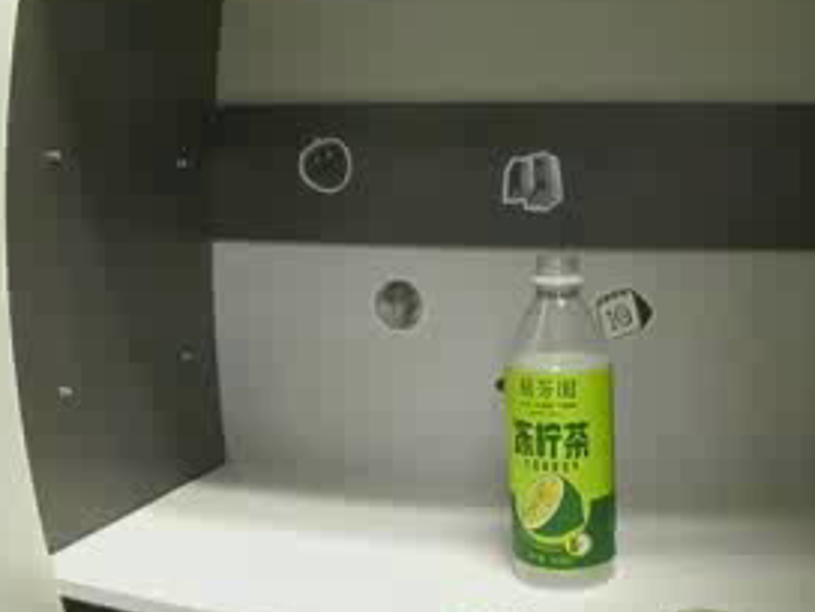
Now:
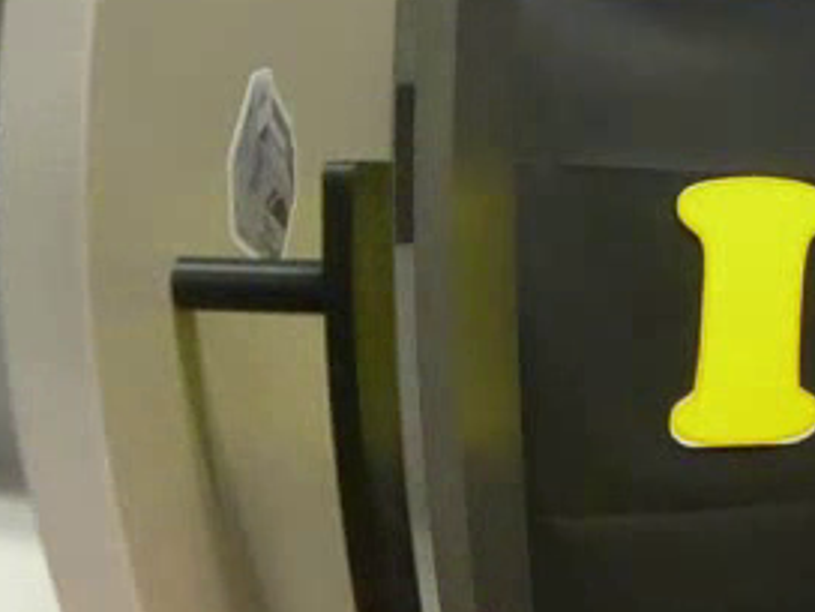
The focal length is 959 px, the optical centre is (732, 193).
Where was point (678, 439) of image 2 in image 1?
out of view
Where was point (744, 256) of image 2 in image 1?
out of view
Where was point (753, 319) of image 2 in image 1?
out of view
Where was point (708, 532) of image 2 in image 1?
out of view
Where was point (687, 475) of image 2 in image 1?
out of view
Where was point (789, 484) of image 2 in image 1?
out of view
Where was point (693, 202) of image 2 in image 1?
out of view
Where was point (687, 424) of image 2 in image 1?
out of view
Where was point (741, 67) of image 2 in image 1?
out of view
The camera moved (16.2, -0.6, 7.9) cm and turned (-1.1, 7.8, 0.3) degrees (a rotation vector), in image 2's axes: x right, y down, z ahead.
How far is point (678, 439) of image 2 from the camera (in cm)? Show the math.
Match in image 1: out of view, so can't triangulate
Estimated depth: about 107.1 cm
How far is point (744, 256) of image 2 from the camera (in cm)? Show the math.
Match in image 1: out of view, so can't triangulate
Estimated depth: about 109.1 cm
